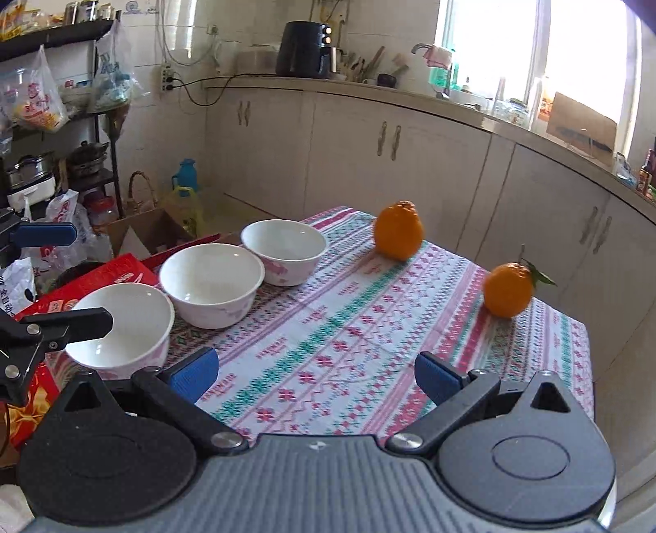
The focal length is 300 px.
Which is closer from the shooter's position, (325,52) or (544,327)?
(544,327)

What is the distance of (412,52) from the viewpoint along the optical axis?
1.04 m

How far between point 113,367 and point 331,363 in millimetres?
202

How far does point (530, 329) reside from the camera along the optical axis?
14.96 inches

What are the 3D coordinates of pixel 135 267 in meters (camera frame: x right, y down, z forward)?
(-0.408, -0.031, 0.597)

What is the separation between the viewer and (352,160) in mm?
1192

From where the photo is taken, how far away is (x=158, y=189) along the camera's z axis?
5.174 ft

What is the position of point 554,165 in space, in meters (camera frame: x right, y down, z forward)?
(0.764, -0.375, 0.710)

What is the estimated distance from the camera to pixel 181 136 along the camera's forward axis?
5.069 ft

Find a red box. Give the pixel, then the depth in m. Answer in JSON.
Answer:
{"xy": [82, 283], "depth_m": 0.528}

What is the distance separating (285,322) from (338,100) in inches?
43.52

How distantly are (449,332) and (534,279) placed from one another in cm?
16.2

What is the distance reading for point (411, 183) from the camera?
3.551 feet

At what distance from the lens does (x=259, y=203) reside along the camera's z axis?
5.407ft

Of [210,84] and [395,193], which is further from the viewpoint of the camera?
[210,84]

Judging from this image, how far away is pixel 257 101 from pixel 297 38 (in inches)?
15.66

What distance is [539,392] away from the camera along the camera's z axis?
7.0cm

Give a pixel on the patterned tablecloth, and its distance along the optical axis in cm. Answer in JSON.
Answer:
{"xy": [349, 328], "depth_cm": 34.0}

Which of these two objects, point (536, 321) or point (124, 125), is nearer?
point (536, 321)
